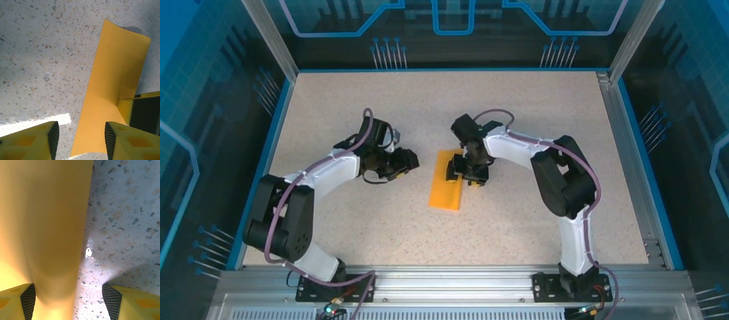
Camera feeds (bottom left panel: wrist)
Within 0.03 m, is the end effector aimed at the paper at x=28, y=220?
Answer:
no
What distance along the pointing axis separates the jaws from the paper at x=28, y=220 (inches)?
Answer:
0.4 in
